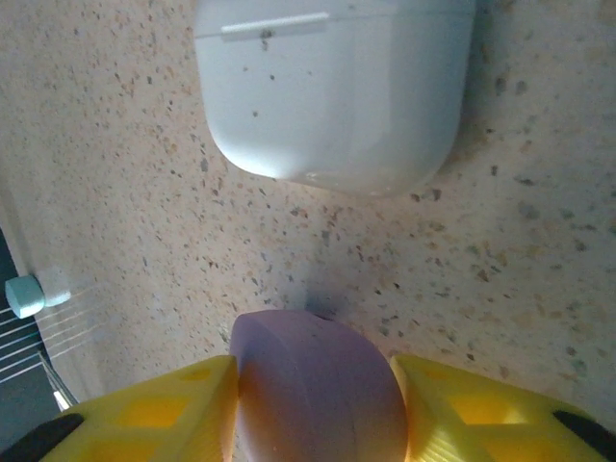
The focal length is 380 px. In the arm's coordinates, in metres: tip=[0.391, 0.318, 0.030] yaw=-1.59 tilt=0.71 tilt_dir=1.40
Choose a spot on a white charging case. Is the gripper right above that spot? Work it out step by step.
White charging case: pixel (332, 87)
Spot straight below the gripper: (314, 374)
Error right in the picture ≈ 0.009 m
Error up in the picture ≈ 0.066 m
Picture right, in the arm's axes = (cos(yaw), sin(yaw)) = (cos(-1.59), sin(-1.59)) = (-0.019, -1.000)
Picture up, in the arm's axes = (-sin(yaw), cos(yaw)) = (1.000, -0.019)
Move = error right × picture right + error up × picture up = 0.009 × (-0.019, -1.000) + 0.066 × (1.000, -0.019) = (0.066, -0.010) m
Goal = tip + move = (0.391, 0.318) + (0.066, -0.010) = (0.457, 0.308) m
Length of the move = √(0.066² + (-0.010)²) = 0.067 m
Lined up (within 0.02 m)? 0.067 ≥ 0.02, so no
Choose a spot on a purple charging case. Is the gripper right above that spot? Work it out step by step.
Purple charging case: pixel (318, 415)
Spot straight below the gripper: (314, 374)
Error right in the picture ≈ 0.012 m
Error up in the picture ≈ 0.006 m (measured parallel to the ground, though from here the point appears below the landing spot)
Picture right, in the arm's axes = (cos(yaw), sin(yaw)) = (cos(-1.59), sin(-1.59)) = (-0.019, -1.000)
Picture up, in the arm's axes = (-sin(yaw), cos(yaw)) = (1.000, -0.019)
Move = error right × picture right + error up × picture up = 0.012 × (-0.019, -1.000) + 0.006 × (1.000, -0.019) = (0.006, -0.012) m
Goal = tip + move = (0.391, 0.318) + (0.006, -0.012) = (0.397, 0.306) m
Length of the move = √(0.006² + (-0.012)²) = 0.013 m
Lined up (within 0.02 m)? 0.013 < 0.02, so yes
